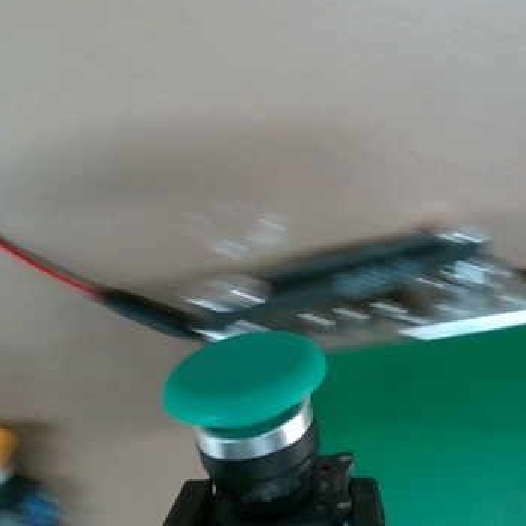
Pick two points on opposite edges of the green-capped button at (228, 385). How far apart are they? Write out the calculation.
True size ≈ 3.8 cm
Edge pixels: (166, 405), (323, 357)
Size in the image = √((323 - 166)² + (405 - 357)²) = 164 px
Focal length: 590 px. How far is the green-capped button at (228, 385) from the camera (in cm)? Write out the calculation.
Depth = focal length × true size / size in the image = 590 × 3.8 / 164 = 13.7 cm
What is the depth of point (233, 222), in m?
0.282
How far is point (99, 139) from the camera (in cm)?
26.7
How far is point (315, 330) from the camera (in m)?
0.235
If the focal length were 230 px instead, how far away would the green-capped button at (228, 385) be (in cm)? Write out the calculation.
Depth = focal length × true size / size in the image = 230 × 3.8 / 164 = 5.3 cm
